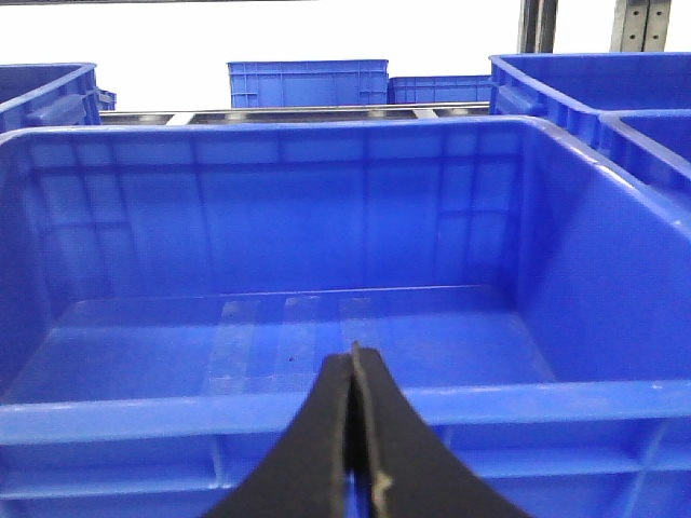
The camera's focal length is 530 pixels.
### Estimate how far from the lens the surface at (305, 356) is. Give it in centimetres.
40.2

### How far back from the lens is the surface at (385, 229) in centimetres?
45.1

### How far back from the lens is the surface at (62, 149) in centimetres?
41.5

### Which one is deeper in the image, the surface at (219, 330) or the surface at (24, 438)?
surface at (219, 330)

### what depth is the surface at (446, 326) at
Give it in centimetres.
42.9

